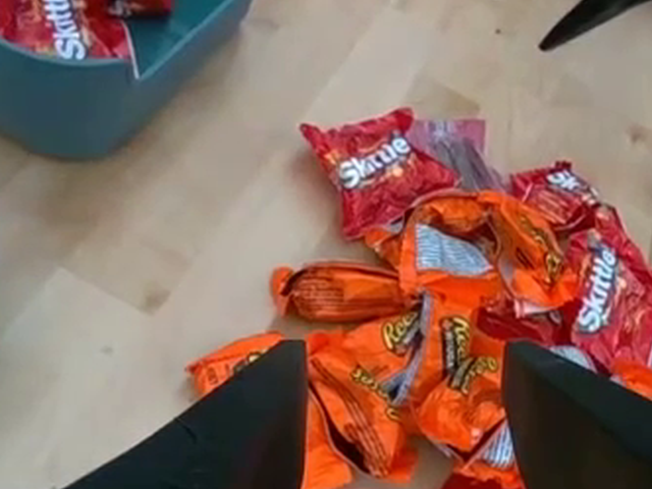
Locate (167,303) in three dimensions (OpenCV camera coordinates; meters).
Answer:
(-0.072, 0.027, 0.294)

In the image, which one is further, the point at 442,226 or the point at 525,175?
the point at 525,175

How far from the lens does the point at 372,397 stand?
266 millimetres

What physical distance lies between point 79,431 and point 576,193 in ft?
0.986

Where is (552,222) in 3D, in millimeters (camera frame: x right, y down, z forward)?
(133, -13, 369)

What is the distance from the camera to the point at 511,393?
9.8 centimetres

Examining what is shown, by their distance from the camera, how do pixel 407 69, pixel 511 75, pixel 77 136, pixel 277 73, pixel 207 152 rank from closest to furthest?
pixel 77 136 < pixel 207 152 < pixel 277 73 < pixel 407 69 < pixel 511 75

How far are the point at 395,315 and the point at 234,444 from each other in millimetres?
238

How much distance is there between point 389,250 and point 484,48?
0.232m

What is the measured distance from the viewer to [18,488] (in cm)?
23.7

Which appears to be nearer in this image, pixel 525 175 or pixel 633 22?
pixel 525 175

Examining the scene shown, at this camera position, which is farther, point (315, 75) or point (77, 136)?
point (315, 75)

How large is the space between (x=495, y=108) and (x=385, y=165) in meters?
0.126

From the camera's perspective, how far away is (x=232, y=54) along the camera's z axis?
0.395 m

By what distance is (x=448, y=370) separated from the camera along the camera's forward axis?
28.0 cm

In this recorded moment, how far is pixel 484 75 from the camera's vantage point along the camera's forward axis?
456 millimetres

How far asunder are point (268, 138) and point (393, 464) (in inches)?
7.67

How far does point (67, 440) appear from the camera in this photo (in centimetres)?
25.0

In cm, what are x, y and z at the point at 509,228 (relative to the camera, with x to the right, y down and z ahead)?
(9.7, -0.8, 33.3)

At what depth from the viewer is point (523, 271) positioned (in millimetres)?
323

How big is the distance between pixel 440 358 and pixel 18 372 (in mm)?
177

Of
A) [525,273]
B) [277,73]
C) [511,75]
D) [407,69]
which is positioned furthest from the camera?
[511,75]

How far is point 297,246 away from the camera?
0.331 meters
